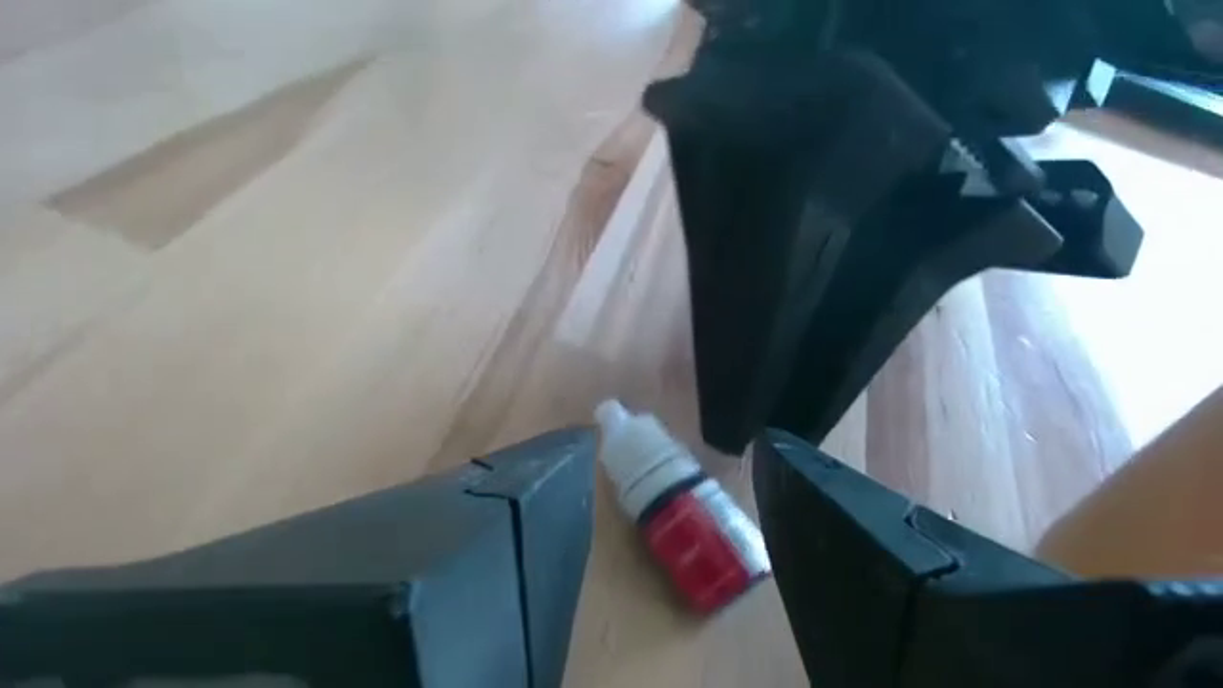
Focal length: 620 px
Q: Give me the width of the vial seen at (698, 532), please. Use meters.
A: Probably around 0.017 m.
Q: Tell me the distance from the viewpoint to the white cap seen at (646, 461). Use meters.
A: 0.127 m or so.
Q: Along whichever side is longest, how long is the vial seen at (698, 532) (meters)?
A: Maybe 0.050 m.
